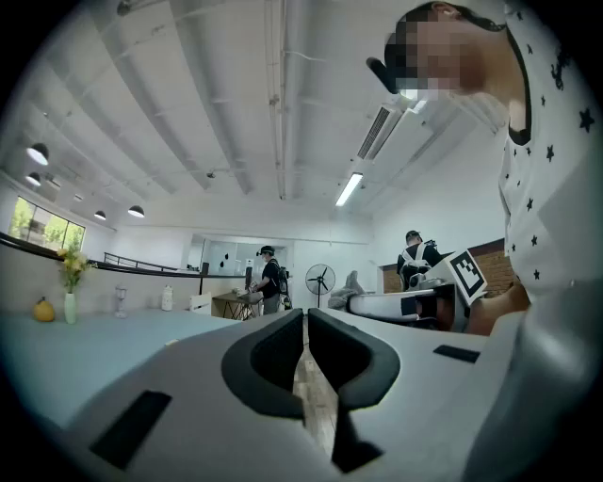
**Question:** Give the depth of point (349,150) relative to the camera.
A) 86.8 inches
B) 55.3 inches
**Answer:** A)

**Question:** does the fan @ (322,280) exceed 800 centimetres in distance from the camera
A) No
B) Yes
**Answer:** A)

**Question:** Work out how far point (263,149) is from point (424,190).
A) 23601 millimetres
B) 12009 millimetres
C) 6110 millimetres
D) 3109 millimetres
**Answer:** D)

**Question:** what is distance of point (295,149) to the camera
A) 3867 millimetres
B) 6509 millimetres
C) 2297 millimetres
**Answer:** C)

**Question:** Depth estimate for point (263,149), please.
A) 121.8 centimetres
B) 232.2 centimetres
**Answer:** B)

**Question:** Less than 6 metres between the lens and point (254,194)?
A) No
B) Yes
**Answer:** B)

